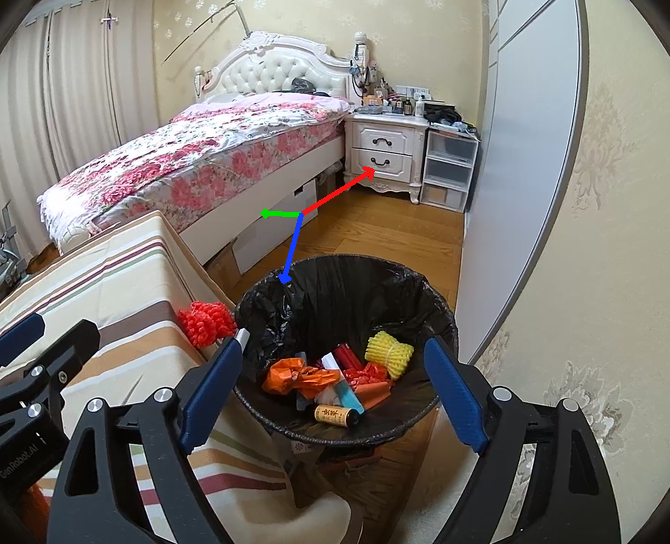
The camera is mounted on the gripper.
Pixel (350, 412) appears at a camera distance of 26.7 cm.
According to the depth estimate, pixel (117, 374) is 16.1 cm from the camera.
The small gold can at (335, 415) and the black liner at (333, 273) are 19.9 cm apart.
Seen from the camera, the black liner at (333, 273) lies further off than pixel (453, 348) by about 12.8 cm.
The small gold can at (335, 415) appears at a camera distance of 26.9 cm.
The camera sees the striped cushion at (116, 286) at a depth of 24.3 cm.
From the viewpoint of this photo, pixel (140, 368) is 17.0 cm away.
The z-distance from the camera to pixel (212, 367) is 8.3 cm.
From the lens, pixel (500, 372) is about 31.5 cm away.
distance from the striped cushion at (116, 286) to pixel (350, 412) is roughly 31.6 cm
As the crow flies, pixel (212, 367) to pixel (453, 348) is 25.1 cm.
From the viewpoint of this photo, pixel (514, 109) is 49.5 cm away.
